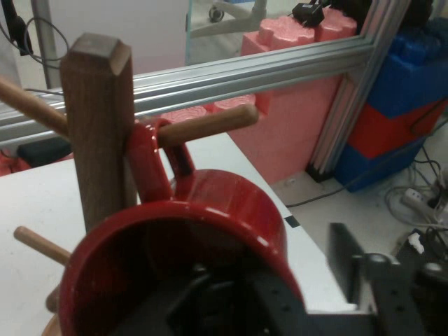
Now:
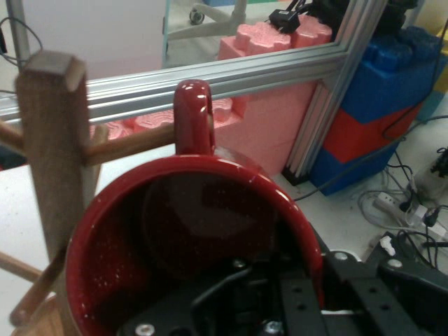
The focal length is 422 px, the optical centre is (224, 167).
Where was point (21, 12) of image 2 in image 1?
[47, 11]
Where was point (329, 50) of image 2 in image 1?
[354, 43]
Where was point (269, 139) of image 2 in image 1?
[292, 135]
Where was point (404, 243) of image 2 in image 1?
[433, 241]
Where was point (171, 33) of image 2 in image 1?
[192, 30]
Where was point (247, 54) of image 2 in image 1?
[270, 49]
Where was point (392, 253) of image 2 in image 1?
[420, 250]
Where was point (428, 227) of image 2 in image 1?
out of view
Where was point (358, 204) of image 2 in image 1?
[385, 200]
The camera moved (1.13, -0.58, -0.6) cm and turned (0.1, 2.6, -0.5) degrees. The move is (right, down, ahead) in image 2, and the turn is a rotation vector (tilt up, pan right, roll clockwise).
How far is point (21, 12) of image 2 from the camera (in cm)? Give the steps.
Match in image 1: (47, 11)
Lens distortion: small
With the camera's turn undone = (47, 11) rotated by (-0.1, -2.6, 0.5) degrees = (26, 7)
Parallax in x = 26 - 21 = 5 px, too small to triangulate
Estimated depth: about 85.7 cm
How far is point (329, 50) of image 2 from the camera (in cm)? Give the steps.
Match in image 1: (354, 43)
Lens distortion: small
With the camera's turn undone = (354, 43) rotated by (-0.1, -2.6, 0.5) degrees = (334, 46)
Parallax in x = 334 - 329 = 5 px, too small to triangulate
Estimated depth: about 108.9 cm
